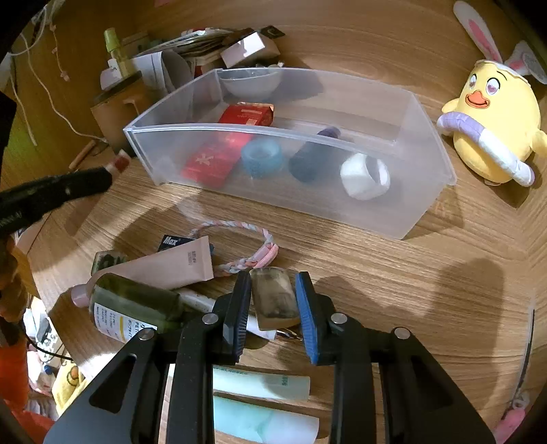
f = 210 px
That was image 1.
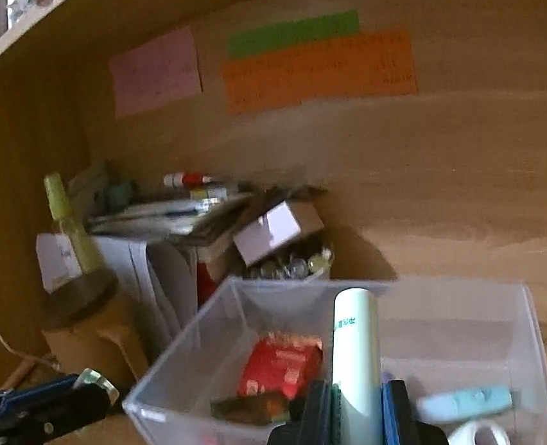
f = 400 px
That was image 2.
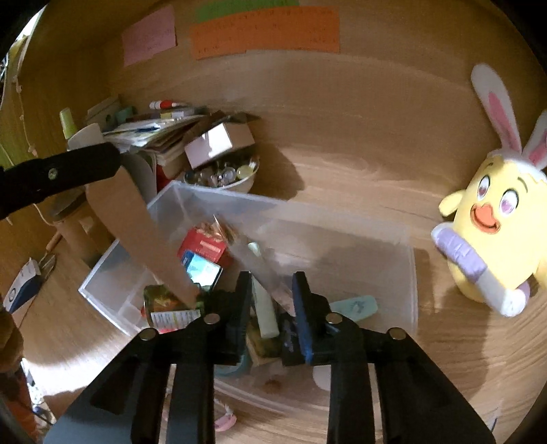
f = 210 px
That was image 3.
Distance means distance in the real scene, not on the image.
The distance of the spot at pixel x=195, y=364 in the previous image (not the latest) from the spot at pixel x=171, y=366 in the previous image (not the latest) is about 2.9cm.
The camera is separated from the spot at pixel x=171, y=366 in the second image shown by 27.2cm.
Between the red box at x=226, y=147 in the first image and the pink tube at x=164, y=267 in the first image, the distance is 9.1cm.
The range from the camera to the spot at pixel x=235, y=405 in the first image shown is 8.6cm.
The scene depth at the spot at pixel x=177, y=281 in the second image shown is 38.4cm.
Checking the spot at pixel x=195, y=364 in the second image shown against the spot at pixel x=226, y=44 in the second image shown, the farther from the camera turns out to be the spot at pixel x=226, y=44 in the second image shown.
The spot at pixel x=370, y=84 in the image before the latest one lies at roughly 37.2cm from the camera.
